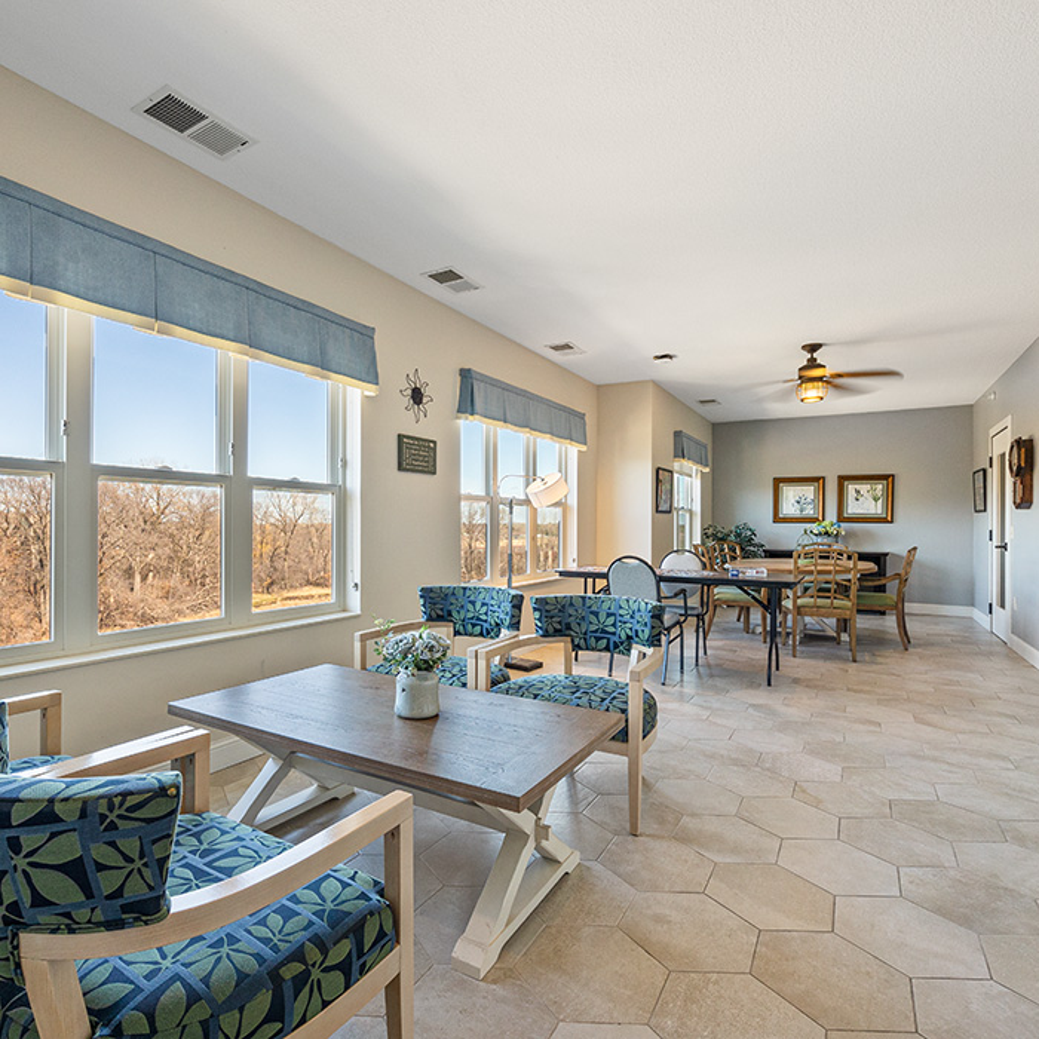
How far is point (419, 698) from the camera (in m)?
2.061
